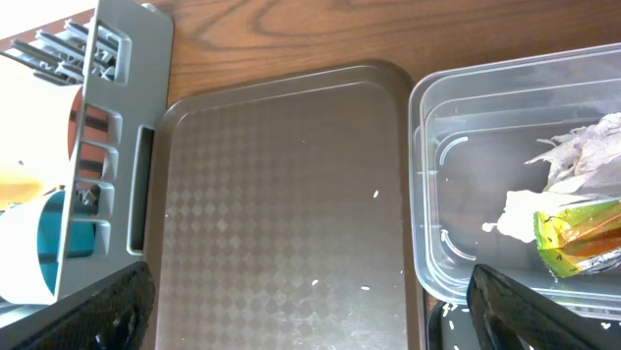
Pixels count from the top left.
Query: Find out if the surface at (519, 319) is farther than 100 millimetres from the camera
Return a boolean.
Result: False
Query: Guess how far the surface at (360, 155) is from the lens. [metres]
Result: Roughly 0.303 metres
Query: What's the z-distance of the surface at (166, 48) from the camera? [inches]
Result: Roughly 16.4 inches
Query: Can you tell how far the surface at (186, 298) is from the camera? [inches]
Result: Roughly 13.6 inches
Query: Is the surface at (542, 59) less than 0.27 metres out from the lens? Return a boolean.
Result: True
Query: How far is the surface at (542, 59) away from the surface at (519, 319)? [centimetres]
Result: Roughly 15.5 centimetres
